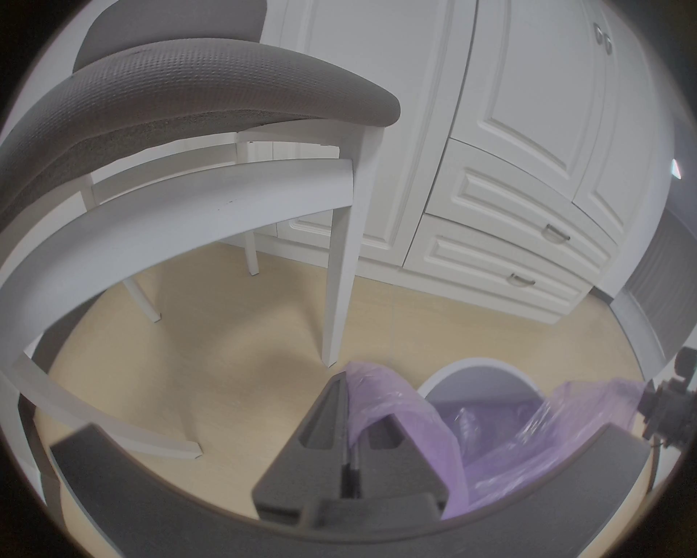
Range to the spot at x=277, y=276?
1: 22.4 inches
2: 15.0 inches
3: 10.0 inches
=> 1
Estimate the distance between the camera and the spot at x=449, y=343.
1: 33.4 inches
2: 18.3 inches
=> 2
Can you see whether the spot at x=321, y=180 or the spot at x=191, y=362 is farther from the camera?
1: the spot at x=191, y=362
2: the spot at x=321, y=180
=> 1
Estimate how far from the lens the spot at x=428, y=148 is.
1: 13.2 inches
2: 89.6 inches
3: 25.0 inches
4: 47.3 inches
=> 1
